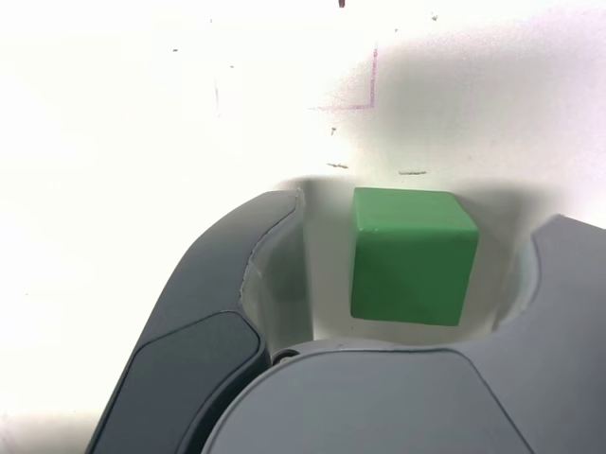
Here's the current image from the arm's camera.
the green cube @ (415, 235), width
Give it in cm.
3.8
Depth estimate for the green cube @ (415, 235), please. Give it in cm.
11.5
